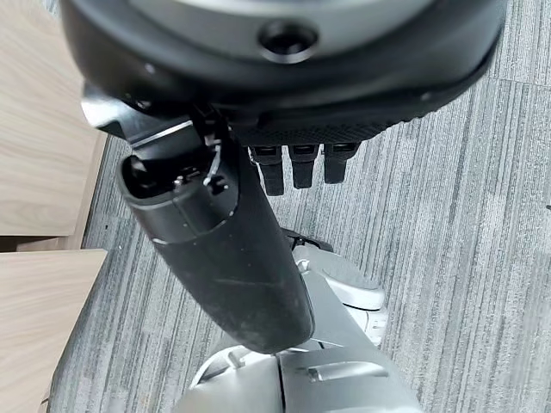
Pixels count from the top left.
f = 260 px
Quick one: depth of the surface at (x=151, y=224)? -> Roughly 65 mm
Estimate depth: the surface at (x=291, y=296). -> Roughly 99 mm
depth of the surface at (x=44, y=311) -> Roughly 535 mm
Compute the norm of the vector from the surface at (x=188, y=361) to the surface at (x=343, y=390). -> Roughly 589 mm
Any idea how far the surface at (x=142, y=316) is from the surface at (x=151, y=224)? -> Roughly 661 mm
